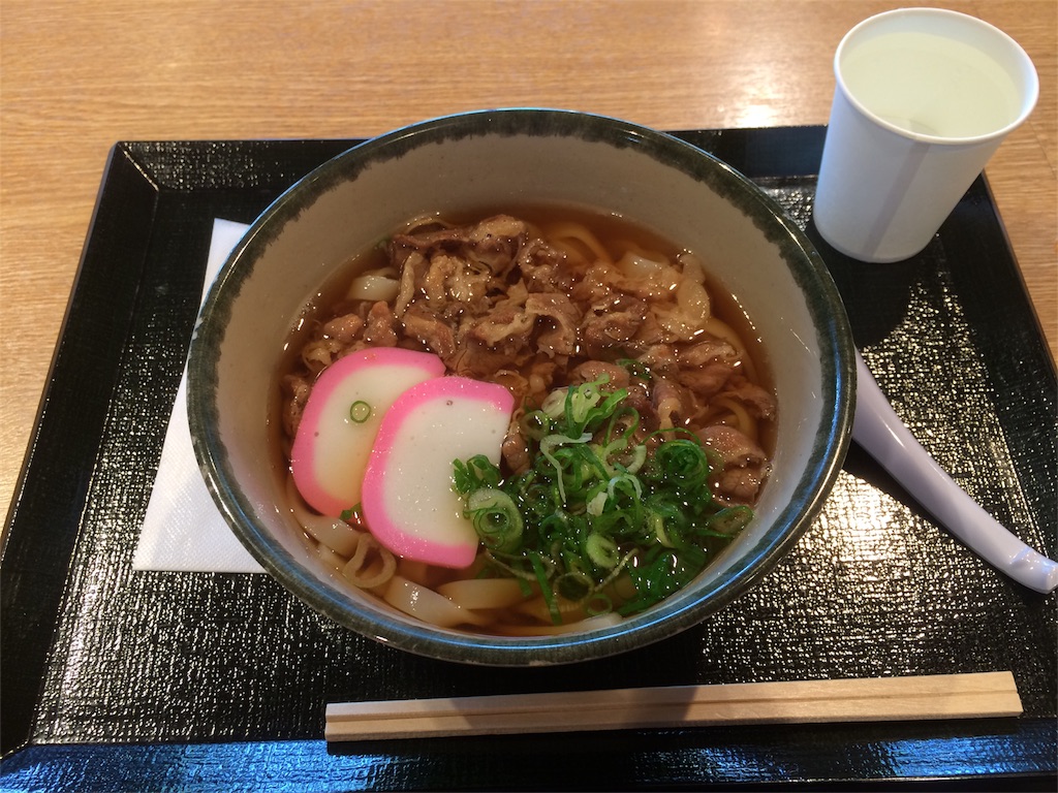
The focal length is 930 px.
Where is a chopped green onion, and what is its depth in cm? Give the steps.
Position in the image: (600, 504)
Opposite edges: (456, 487), (748, 519)
Apparent size = sqrt((748 - 456)^2 + (519 - 487)^2) = 294 px
Real size ≈ 8.5 cm
Depth = focal length * real size / apparent size = 930 * 8.5 / 294 = 26.9 cm
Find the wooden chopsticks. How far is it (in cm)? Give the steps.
Position in the image: (679, 708)
Opposite edges: (331, 719), (1018, 698)
Apparent size = sqrt((1018 - 331)^2 + (719 - 698)^2) = 687 px
Real size ≈ 19.6 cm
Depth = focal length * real size / apparent size = 930 * 19.6 / 687 = 26.5 cm
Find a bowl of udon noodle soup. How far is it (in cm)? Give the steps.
Position in the image: (522, 389)
Opposite edges: (188, 400), (849, 373)
Apparent size = sqrt((849 - 188)^2 + (400 - 373)^2) = 662 px
Real size ≈ 20.1 cm
Depth = focal length * real size / apparent size = 930 * 20.1 / 662 = 28.2 cm
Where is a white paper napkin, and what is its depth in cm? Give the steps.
Position in the image: (183, 486)
Opposite edges: (183, 569), (215, 220)
Apparent size = sqrt((215 - 183)^2 + (569 - 220)^2) = 350 px
Real size ≈ 11.1 cm
Depth = focal length * real size / apparent size = 930 * 11.1 / 350 = 29.5 cm
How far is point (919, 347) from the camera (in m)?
0.328
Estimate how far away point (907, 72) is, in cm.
35.0
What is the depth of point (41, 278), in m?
0.371
